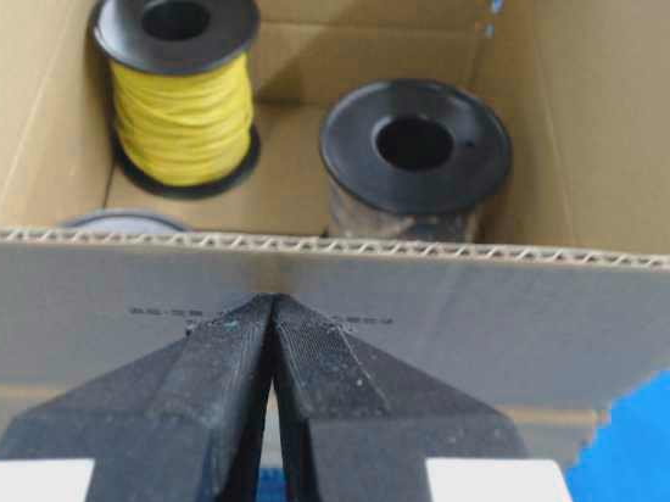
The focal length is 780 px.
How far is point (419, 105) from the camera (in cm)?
33.1
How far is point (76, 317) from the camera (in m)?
0.160
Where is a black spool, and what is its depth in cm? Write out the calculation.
Location: (417, 149)
Edges: (334, 108), (490, 195)
Size in pixels = sqrt((490 - 334)**2 + (195 - 108)**2) = 179 px
Real size ~ 7.7 cm
Distance = focal length * real size / size in pixels = 780 * 7.7 / 179 = 33.6 cm
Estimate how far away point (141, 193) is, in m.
0.406
